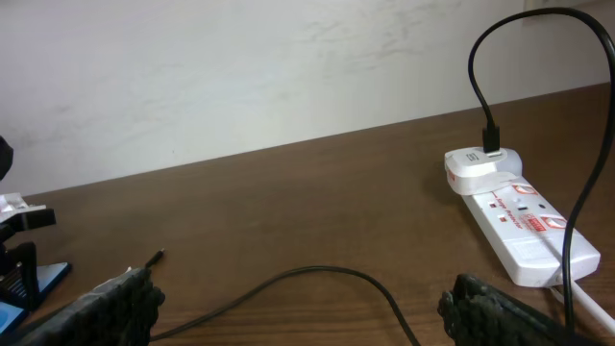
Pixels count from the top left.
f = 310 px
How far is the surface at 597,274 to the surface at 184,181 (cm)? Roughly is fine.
about 60 cm
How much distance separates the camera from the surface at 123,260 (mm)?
about 425 mm
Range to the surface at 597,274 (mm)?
about 254 mm
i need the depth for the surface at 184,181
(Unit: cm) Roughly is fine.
about 61 cm
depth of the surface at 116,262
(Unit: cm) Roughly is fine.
about 42 cm
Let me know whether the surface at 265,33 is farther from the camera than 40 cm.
yep
